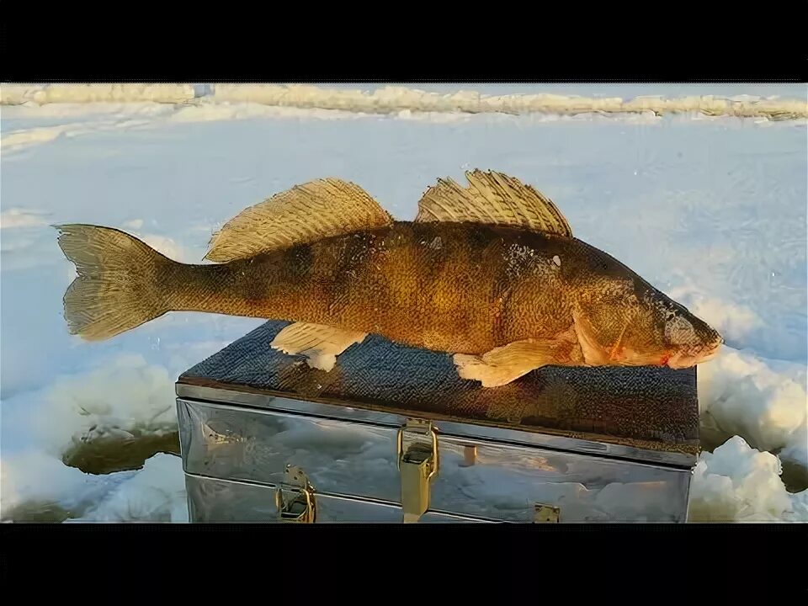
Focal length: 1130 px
Measured across, the fish near column 397, row 280 comes to 5 inches.
Of the tackle box lid near column 466, row 406 and the brass latch near column 417, row 468, the object with the longer maximum extent is the tackle box lid.
The picture puts the tackle box lid near column 466, row 406 at a depth of 36 inches.
The range from the camera to the fish near column 397, row 280 is 36 inches.
